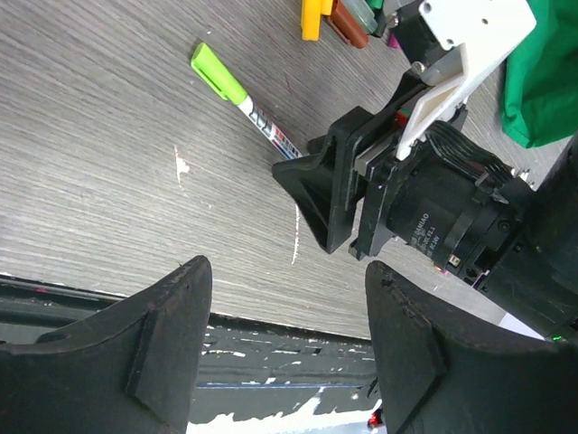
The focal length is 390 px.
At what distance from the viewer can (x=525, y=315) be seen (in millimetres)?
174

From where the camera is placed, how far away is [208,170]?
26.8 centimetres

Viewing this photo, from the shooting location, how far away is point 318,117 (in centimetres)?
30.1

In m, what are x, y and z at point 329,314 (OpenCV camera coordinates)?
(0.044, 0.105, 0.421)

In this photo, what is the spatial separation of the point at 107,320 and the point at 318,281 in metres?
0.311

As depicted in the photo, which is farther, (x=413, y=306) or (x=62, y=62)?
(x=62, y=62)

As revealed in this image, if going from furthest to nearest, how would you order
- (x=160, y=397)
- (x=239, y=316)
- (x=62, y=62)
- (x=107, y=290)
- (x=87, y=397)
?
(x=239, y=316)
(x=107, y=290)
(x=62, y=62)
(x=160, y=397)
(x=87, y=397)

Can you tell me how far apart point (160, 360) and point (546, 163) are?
0.656 metres

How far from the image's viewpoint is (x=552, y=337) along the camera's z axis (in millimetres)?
168

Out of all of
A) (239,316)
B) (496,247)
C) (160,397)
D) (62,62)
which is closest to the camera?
(160,397)

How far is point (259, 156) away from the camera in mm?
286

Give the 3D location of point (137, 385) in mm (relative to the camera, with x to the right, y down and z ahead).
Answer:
(-30, 34, 78)

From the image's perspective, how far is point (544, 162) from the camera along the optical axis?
0.576 meters

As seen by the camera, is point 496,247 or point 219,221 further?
point 219,221

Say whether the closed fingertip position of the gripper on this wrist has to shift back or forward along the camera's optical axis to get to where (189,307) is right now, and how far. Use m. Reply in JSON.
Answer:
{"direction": "back", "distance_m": 0.034}

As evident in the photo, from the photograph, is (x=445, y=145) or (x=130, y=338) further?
(x=445, y=145)

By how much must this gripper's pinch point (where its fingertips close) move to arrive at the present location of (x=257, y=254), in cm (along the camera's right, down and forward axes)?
(-2.5, 1.2, 17.7)

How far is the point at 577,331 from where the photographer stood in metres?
0.160

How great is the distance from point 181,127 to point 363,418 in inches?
20.48

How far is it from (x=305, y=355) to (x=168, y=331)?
0.357 meters

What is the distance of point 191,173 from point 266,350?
0.682 feet

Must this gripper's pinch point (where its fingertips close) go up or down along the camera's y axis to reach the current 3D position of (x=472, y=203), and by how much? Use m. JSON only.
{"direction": "up", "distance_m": 0.025}

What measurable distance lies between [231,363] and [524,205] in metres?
0.286

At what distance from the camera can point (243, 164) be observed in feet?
0.921

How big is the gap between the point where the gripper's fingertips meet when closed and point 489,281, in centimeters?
10.0

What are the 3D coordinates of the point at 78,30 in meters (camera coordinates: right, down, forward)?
(-0.105, -0.093, 0.194)

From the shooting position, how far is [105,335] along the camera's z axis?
75 millimetres
